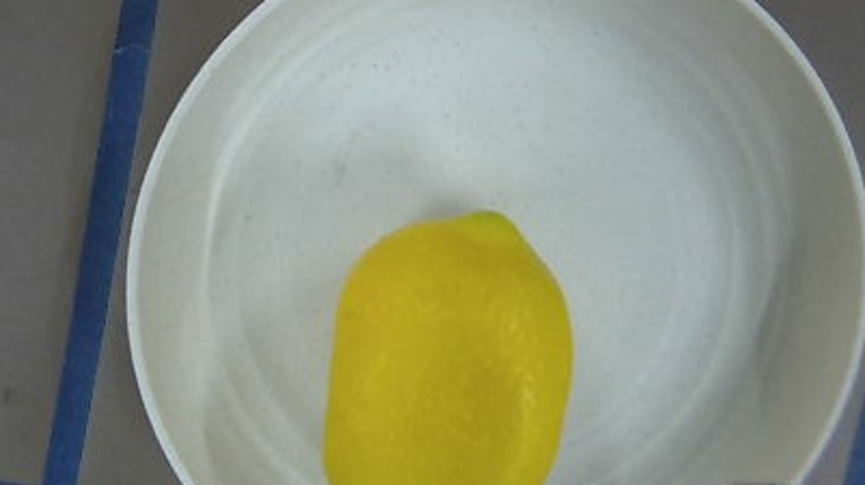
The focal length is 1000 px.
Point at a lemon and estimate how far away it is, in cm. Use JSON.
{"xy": [451, 369], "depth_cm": 23.8}
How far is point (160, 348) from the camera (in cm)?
26.8
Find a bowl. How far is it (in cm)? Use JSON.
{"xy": [557, 72], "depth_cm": 28.0}
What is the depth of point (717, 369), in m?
0.29
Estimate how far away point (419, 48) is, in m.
0.28
